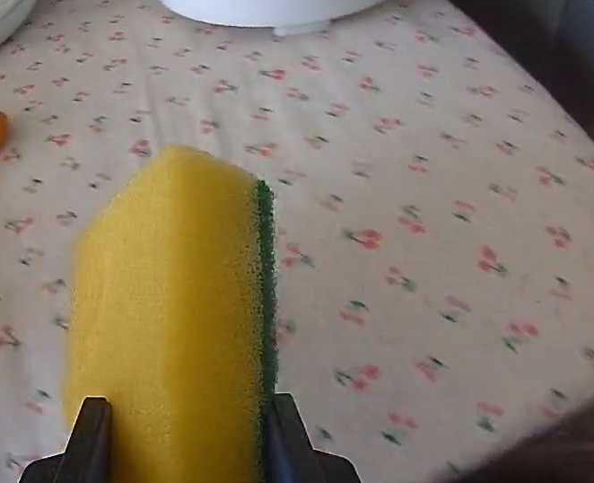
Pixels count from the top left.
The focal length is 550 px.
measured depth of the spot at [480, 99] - 334 millimetres.
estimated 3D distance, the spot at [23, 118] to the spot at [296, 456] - 355 millimetres.
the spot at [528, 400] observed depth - 215 millimetres.
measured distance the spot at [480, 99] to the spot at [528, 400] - 196 millimetres.
